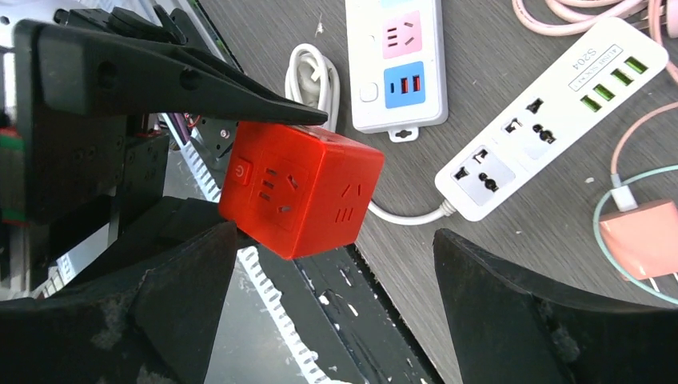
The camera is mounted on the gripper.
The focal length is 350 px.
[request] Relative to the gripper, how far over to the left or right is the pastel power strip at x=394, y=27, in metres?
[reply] Right by 0.047 metres
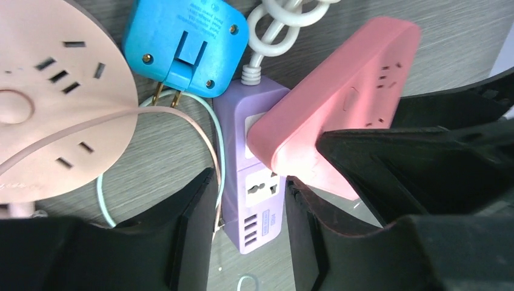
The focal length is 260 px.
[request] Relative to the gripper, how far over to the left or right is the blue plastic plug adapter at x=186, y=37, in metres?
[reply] Left by 0.036 metres
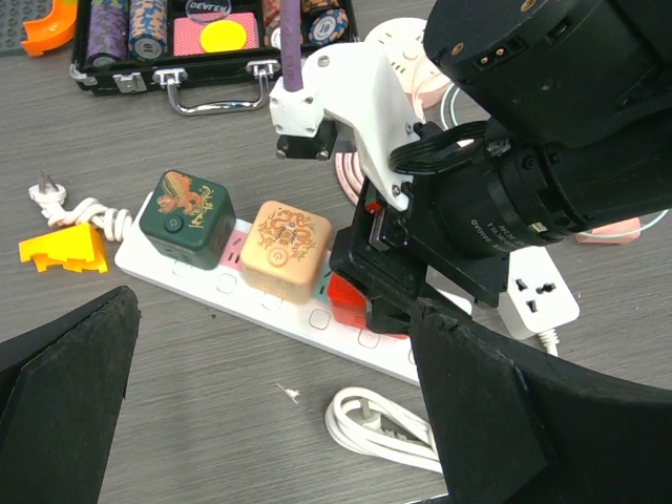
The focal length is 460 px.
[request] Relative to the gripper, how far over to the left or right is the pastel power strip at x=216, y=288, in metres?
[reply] Left by 0.052 metres
